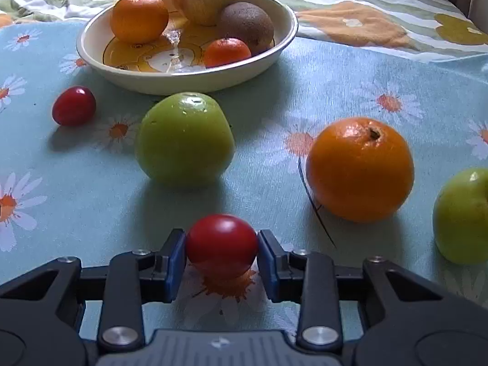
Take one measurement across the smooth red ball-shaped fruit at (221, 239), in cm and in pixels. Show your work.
Real size ≈ 2.6 cm
Opposite edges: (221, 214), (221, 279)
Size in the image = 279 - 214 = 65 px
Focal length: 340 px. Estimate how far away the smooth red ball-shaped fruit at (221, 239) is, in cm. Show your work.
Distance = focal length · real size / size in the image = 340 · 2.6 / 65 = 13.6 cm
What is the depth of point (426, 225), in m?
0.17
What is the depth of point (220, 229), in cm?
12.9
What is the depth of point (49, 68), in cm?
30.9
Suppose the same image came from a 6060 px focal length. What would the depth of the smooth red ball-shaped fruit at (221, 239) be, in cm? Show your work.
Distance = focal length · real size / size in the image = 6060 · 2.6 / 65 = 242.4 cm
